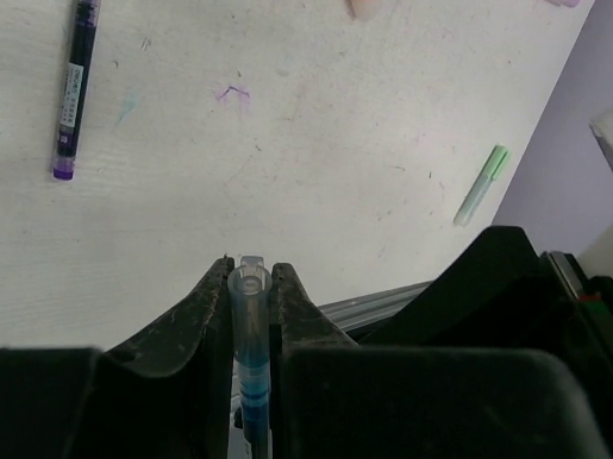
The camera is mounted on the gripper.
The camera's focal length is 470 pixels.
Tell me which of the point at (124, 256) and the point at (414, 18) is more distant from the lens. the point at (414, 18)
Give me the depth of the point at (442, 81). 467 mm
Has the point at (562, 115) got more than 2000 mm of space between it and the camera? no
Find the depth of the point at (361, 75). 374 mm
